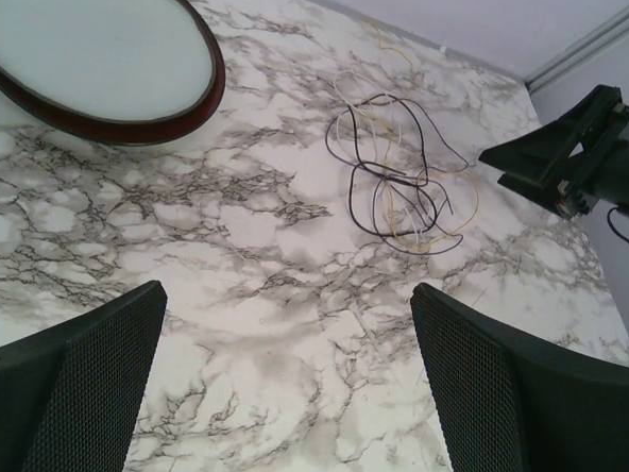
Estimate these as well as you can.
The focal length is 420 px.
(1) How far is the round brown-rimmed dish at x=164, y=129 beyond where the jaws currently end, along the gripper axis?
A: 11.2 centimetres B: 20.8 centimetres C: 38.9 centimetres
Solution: B
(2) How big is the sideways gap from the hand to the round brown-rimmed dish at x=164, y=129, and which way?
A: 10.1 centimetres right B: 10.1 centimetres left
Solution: B
